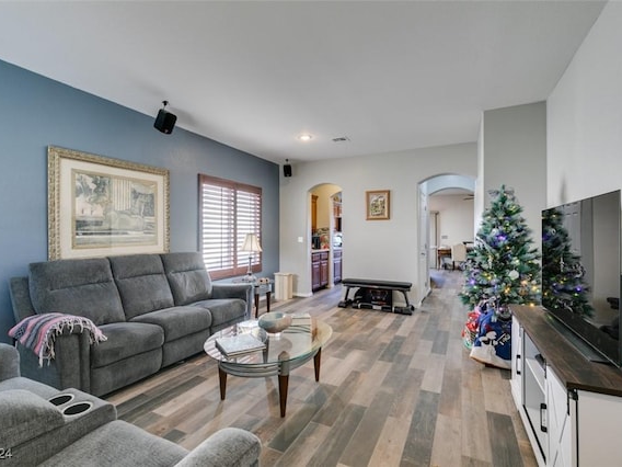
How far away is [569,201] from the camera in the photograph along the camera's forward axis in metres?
2.72

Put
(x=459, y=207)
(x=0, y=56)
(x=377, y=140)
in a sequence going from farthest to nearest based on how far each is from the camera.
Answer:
(x=459, y=207), (x=377, y=140), (x=0, y=56)

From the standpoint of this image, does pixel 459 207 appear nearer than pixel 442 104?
No

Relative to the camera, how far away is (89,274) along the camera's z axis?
9.52 ft

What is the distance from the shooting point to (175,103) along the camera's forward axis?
3391mm

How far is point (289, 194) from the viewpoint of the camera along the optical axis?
6441 mm

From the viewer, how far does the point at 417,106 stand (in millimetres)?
3599

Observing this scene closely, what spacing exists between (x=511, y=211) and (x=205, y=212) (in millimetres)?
3913

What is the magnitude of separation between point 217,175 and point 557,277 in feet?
14.2

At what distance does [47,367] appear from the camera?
216 centimetres

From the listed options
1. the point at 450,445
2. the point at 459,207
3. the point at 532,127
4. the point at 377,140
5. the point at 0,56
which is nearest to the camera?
the point at 450,445

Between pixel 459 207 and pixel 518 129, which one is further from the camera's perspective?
pixel 459 207

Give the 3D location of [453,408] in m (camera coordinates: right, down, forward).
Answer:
(1.08, 1.33, 2.36)

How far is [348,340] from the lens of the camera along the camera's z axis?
3827 millimetres

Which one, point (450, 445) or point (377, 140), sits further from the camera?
point (377, 140)

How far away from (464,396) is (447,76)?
111 inches

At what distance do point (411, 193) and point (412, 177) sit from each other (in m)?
0.29

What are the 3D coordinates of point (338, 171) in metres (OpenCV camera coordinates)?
(0.54, -1.22, 6.03)

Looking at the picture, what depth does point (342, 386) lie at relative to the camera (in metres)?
2.67

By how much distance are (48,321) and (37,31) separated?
2.12 m

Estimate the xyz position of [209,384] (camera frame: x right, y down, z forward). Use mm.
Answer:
(-906, 1340, 2686)

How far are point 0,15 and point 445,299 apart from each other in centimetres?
694

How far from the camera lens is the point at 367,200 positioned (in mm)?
5781
